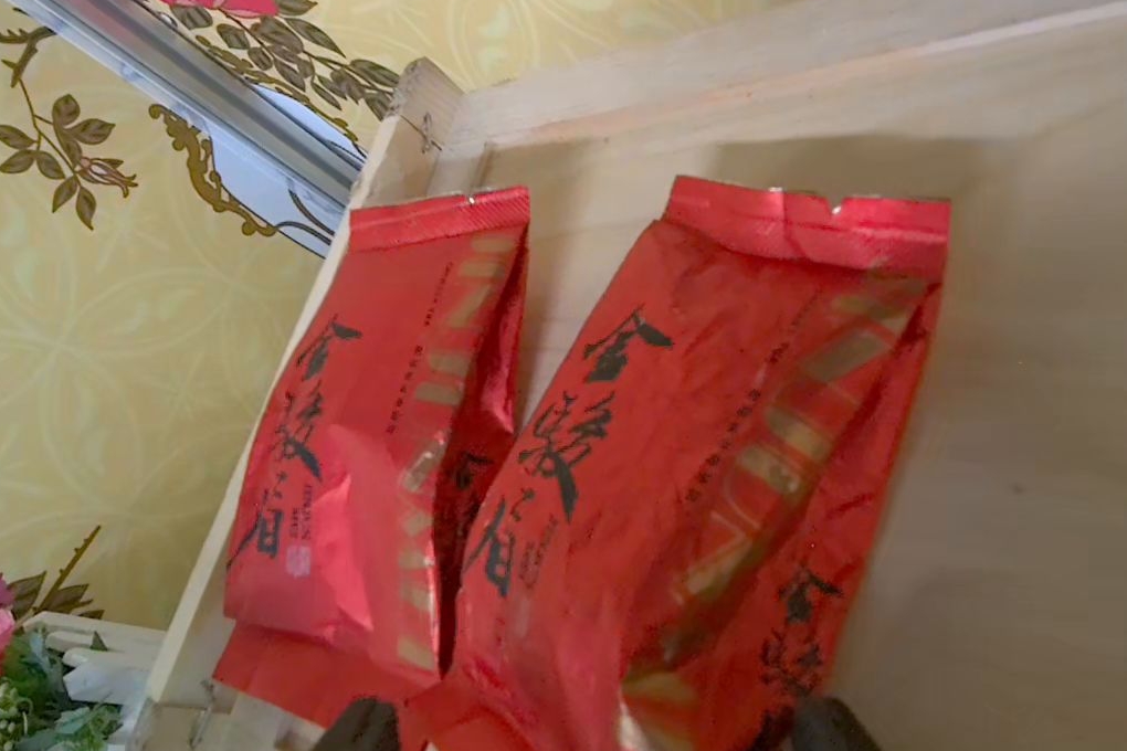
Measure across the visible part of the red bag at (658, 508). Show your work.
Real span ≈ 5.3 cm
Opposite edges: (526, 432), (844, 614)
Span in pixels = √((844 - 526)² + (614 - 432)²) = 366 px
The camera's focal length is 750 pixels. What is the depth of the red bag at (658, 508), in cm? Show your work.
Depth = focal length × real span / span in pixels = 750 × 5.3 / 366 = 10.9 cm
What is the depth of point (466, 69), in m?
0.48
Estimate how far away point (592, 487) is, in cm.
11.0
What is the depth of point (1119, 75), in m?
0.12
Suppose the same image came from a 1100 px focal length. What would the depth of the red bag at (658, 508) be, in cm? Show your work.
Depth = focal length × real span / span in pixels = 1100 × 5.3 / 366 = 15.9 cm
